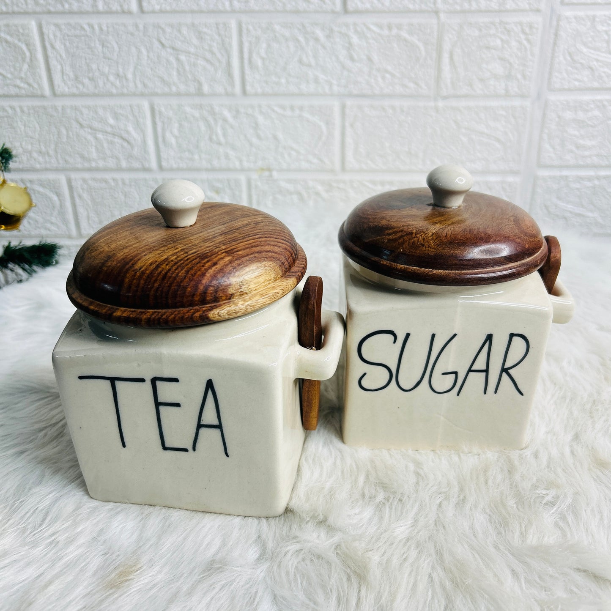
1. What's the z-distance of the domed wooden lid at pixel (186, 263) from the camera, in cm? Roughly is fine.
36 centimeters
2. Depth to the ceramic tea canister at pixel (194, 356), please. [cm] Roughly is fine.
37 centimeters
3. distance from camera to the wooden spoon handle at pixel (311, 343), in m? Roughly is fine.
0.40 meters
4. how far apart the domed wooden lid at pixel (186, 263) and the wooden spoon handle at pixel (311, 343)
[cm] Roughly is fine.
8 centimeters
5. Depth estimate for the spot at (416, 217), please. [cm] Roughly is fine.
41 centimeters
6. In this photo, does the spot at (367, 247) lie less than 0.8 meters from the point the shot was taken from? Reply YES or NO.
YES
